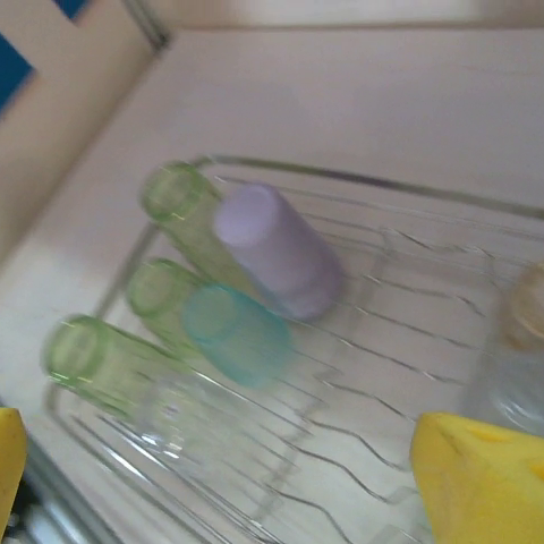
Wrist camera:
With respect to the gripper tips, the lateral displacement of the lilac tumbler seen at column 279, row 253 is 1.9 in right.
To be level with the teal tumbler seen at column 237, row 331, the gripper must still advance 9.2 in.
Ignoring sideways offset, the lilac tumbler seen at column 279, row 253 is ahead of the fingertips along the approach axis by 9.9 in.
